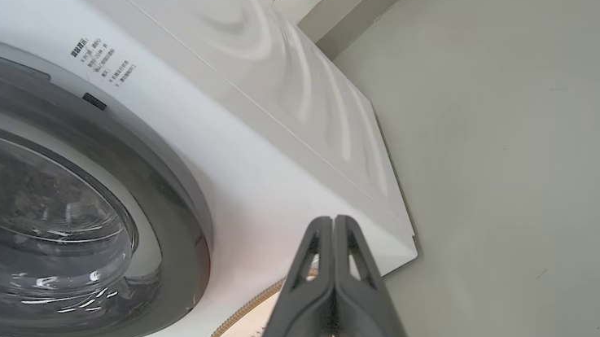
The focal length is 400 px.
Q1. Give me the depth of pixel [155, 189]. Report lengths in inches.
A1. Somewhere near 15.6 inches.

Q2. Report the point-to-point distance between pixel [122, 151] and pixel [203, 118]. Report lengths in inches.
A2. 3.1 inches

Q3. Estimate depth: pixel [168, 265]. Report lengths in inches.
A3. About 18.9 inches from the camera.

